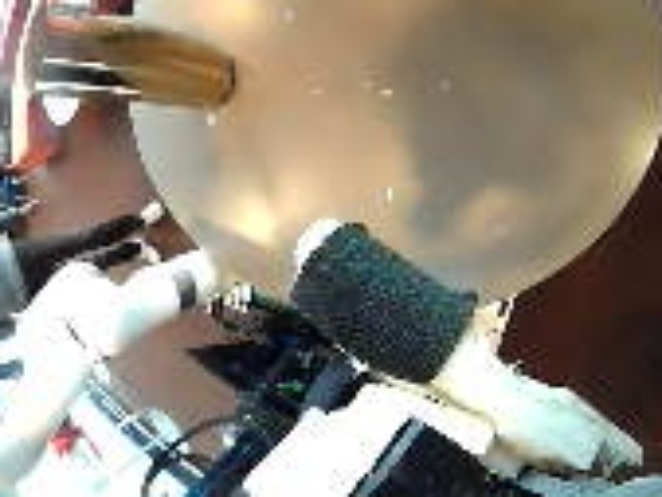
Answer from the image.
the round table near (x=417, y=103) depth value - 30.9 centimeters
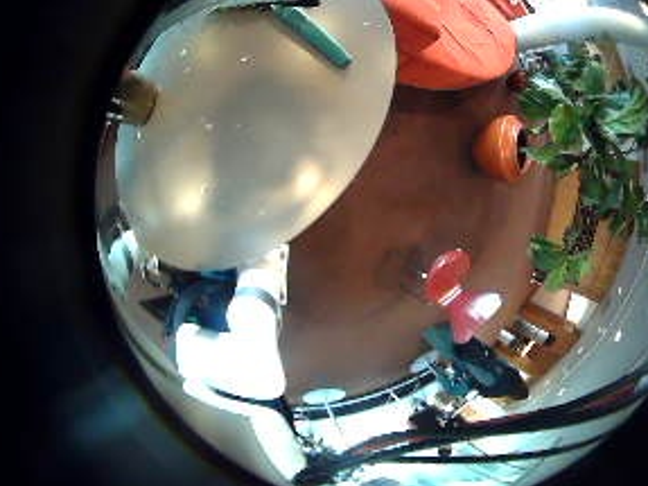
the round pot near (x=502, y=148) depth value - 63.3 centimeters
